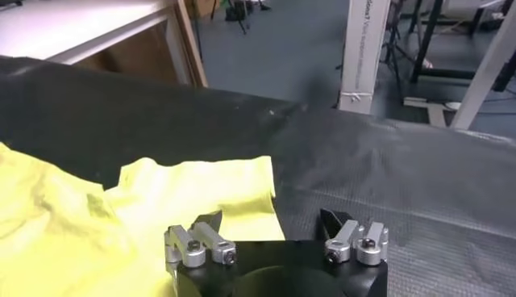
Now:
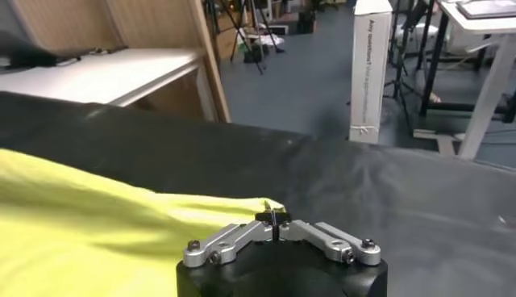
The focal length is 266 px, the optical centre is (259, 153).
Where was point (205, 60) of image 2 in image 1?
[176, 11]
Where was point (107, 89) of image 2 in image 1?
[50, 42]
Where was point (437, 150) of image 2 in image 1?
[427, 120]
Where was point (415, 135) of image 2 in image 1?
[406, 103]
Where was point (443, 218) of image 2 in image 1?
[488, 229]
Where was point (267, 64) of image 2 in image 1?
[250, 23]
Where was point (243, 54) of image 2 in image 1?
[225, 11]
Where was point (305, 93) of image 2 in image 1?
[292, 55]
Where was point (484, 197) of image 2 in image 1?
out of view
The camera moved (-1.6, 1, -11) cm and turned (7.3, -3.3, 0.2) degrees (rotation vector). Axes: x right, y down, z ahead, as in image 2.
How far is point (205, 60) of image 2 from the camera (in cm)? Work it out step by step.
Match in image 1: (176, 11)
Lens distortion: small
Corrected for the turn = (176, 11) rotated by (-7.3, 3.3, -0.2) degrees = (196, 54)
Disparity in x = 196 - 205 = -9 px, too small to triangulate
Depth ≈ 117.7 cm
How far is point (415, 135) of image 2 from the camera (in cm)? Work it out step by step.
Match in image 1: (406, 103)
Lens distortion: small
Corrected for the turn = (406, 103) rotated by (-7.3, 3.3, -0.2) degrees = (424, 136)
Disparity in x = 424 - 415 = 9 px, too small to triangulate
Depth ≈ 167.6 cm
